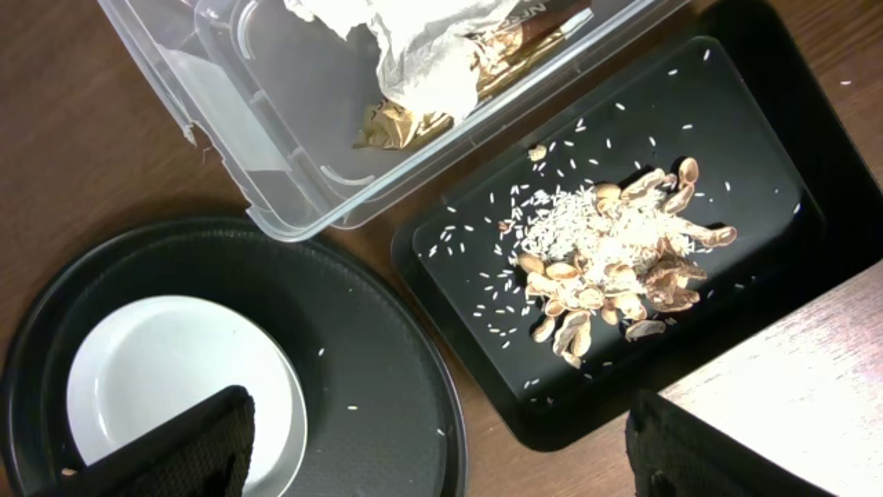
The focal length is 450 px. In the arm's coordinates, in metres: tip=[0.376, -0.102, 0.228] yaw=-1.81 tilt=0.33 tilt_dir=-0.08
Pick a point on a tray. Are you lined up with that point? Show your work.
Tray: at (740, 89)
Spot straight below the gripper: (456, 263)
Offset right in the image ≈ 0.190 m
Offset up in the image ≈ 0.121 m
Image right, in the arm's axes = (cos(yaw), sin(yaw)) = (cos(-1.81), sin(-1.81)) = (-0.237, -0.972)
Image up, in the arm's axes = (-sin(yaw), cos(yaw)) = (0.972, -0.237)
Move = offset right · image right + offset up · image up = 0.190 · (-0.237, -0.972) + 0.121 · (0.972, -0.237) = (0.073, -0.213) m
Goal = tip + move = (0.376, -0.102) + (0.073, -0.213) = (0.449, -0.315) m
Length of the move = √(0.073² + (-0.213)²) = 0.225 m
Lined up (within 0.02 m)? 0.225 ≥ 0.02, so no
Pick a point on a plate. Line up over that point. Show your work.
Plate: at (173, 347)
Spot straight below the gripper: (456, 263)
Offset right in the image ≈ -0.218 m
Offset up in the image ≈ -0.070 m
Image right, in the arm's axes = (cos(yaw), sin(yaw)) = (cos(-1.81), sin(-1.81)) = (-0.237, -0.972)
Image up, in the arm's axes = (-sin(yaw), cos(yaw)) = (0.972, -0.237)
Move = offset right · image right + offset up · image up = -0.218 · (-0.237, -0.972) + (-0.070) · (0.972, -0.237) = (-0.016, 0.228) m
Goal = tip + move = (0.376, -0.102) + (-0.016, 0.228) = (0.360, 0.126) m
Length of the move = √((-0.016)² + 0.228²) = 0.229 m
Lined up already (within 0.02 m)? 0.229 ≥ 0.02, so no
